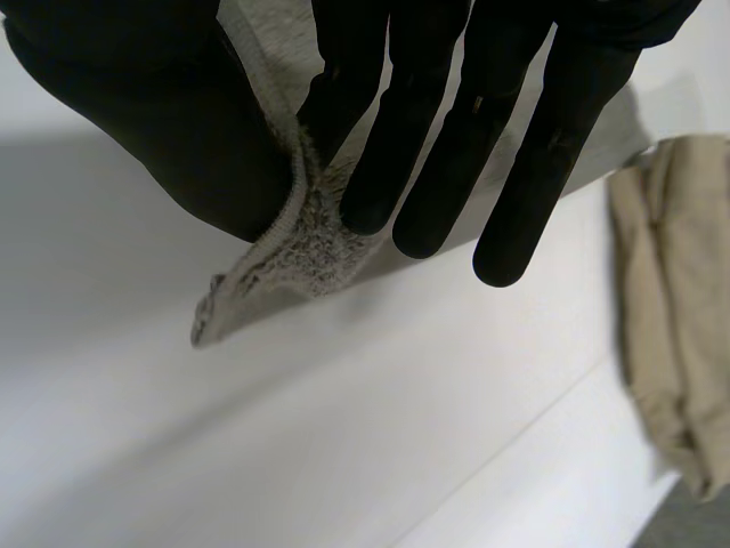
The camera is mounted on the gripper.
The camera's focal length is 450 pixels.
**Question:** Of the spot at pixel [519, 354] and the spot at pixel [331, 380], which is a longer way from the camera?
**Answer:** Probably the spot at pixel [519, 354].

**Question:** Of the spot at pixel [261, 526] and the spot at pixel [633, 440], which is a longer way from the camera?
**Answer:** Probably the spot at pixel [633, 440].

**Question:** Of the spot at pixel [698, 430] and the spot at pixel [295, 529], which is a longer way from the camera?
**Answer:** Probably the spot at pixel [698, 430].

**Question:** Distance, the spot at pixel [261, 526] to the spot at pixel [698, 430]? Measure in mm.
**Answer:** About 285 mm.

